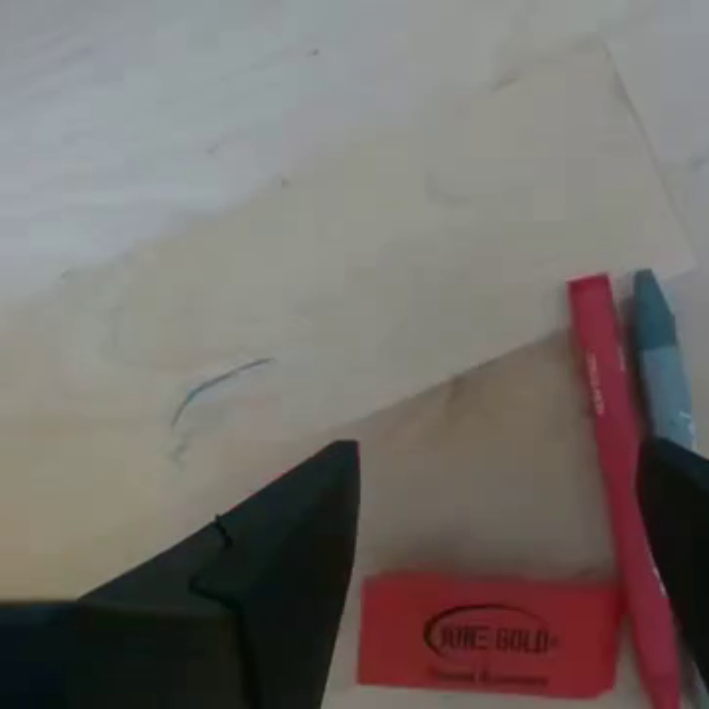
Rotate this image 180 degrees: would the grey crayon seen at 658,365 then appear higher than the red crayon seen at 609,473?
no

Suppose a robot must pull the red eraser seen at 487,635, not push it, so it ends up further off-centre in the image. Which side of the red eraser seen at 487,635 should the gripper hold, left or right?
right

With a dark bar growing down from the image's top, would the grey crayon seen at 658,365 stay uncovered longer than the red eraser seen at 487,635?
no

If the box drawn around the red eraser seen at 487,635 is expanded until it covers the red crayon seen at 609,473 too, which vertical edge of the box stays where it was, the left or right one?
left

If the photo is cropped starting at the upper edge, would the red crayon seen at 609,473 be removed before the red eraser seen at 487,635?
yes

